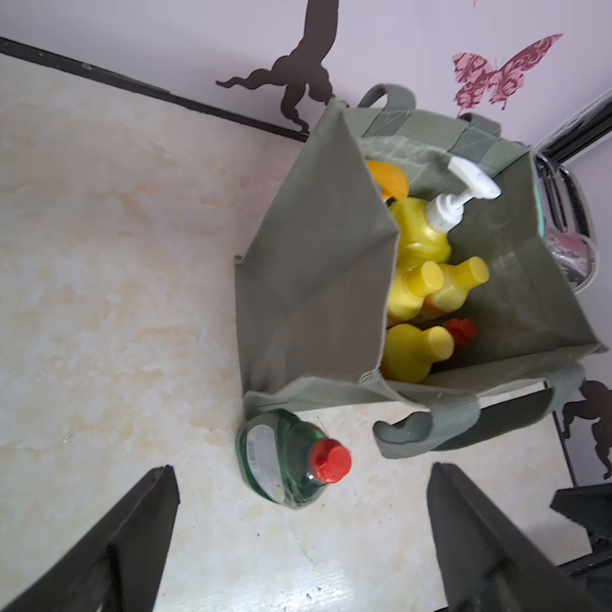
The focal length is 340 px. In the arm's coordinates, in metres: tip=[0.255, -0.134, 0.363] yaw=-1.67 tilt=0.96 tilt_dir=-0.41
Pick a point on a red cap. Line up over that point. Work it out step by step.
Red cap: at (461, 331)
Where the gripper would land: (177, 468)
Offset right in the picture: about 0.251 m
Offset up in the picture: about 0.123 m
Picture right, in the arm's axes = (cos(yaw), sin(yaw)) = (cos(-1.67), sin(-1.67)) = (-0.099, -0.995)
Picture up, in the arm's axes = (-sin(yaw), cos(yaw)) = (0.995, -0.099)
Move = offset right * picture right + offset up * picture up = 0.251 * (-0.099, -0.995) + 0.123 * (0.995, -0.099) = (0.098, -0.262) m
Goal = tip + move = (0.255, -0.134) + (0.098, -0.262) = (0.353, -0.396) m
Distance to move = sqrt(0.098^2 + (-0.262)^2) = 0.280 m
Already lined up (within 0.02 m)? 0.280 >= 0.02, so no
